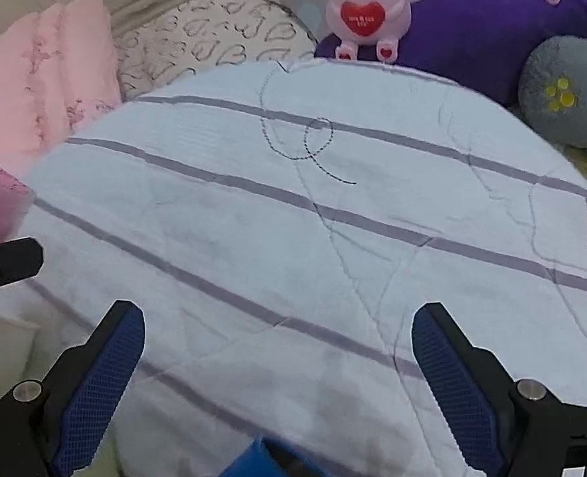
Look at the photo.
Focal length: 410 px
Give me the range from the camera to the point at (348, 353). -> roughly 8 inches
Give me the range from the camera to the point at (519, 304). -> roughly 7 inches
Give me the range from the camera to the point at (169, 396). -> roughly 8 inches
Give me the range from the camera to the point at (323, 66). -> roughly 12 inches
